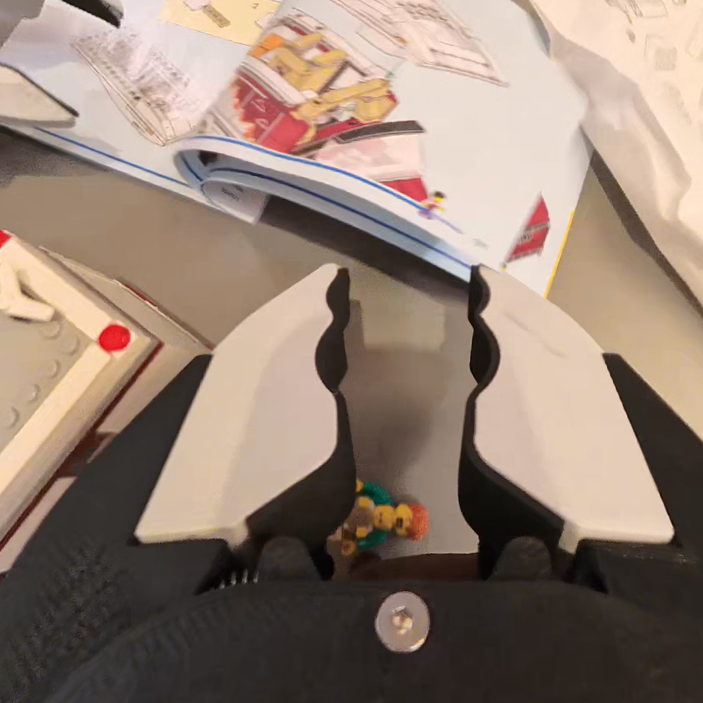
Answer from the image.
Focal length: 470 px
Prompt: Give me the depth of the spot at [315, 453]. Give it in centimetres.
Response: It's about 7.7 cm away.

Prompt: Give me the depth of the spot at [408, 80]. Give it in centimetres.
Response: It's about 16.8 cm away.

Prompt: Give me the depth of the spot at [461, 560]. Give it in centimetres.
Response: It's about 17.5 cm away.

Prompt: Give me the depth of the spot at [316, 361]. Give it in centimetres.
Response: It's about 9.5 cm away.

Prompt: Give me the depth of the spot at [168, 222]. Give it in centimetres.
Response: It's about 23.4 cm away.

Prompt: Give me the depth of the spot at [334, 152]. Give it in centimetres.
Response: It's about 15.7 cm away.

